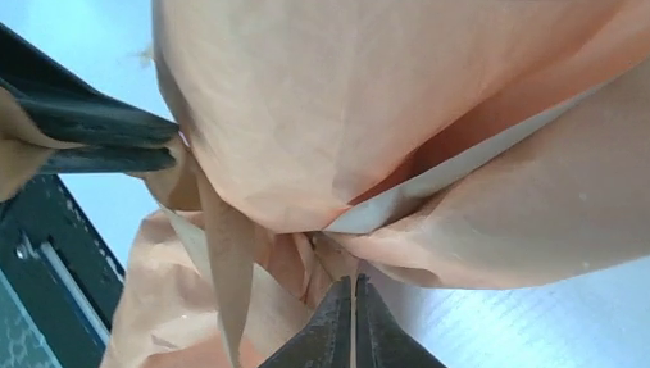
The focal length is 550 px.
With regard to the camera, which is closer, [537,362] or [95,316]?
[537,362]

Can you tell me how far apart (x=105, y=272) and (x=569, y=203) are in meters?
0.33

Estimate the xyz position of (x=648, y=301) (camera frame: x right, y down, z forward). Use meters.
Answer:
(0.115, 0.042, 0.185)

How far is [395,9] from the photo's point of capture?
0.10m

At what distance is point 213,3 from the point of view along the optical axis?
10.5cm

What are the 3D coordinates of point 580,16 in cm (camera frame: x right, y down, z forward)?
(5.3, -3.5, 11.4)

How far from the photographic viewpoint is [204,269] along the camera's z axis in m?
0.20

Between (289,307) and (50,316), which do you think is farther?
(50,316)

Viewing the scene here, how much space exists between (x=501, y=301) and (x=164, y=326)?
0.14 metres

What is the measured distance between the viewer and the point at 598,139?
0.13 meters

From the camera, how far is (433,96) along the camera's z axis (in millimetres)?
125

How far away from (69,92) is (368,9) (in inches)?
3.70

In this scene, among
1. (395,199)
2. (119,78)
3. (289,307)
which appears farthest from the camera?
(119,78)

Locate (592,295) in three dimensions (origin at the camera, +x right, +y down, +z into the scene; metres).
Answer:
(0.100, 0.041, 0.197)

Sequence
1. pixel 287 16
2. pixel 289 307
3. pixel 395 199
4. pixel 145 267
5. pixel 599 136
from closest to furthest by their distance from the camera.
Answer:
pixel 287 16
pixel 599 136
pixel 395 199
pixel 289 307
pixel 145 267

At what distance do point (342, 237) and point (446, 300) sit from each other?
0.07 metres

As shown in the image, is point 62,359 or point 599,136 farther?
point 62,359

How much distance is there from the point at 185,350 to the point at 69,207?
0.21 metres

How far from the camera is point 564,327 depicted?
0.668ft

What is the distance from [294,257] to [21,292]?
0.34 meters

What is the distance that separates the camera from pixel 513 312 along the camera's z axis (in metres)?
0.21

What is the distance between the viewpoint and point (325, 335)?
10.1cm

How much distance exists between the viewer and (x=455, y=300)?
22.9 centimetres
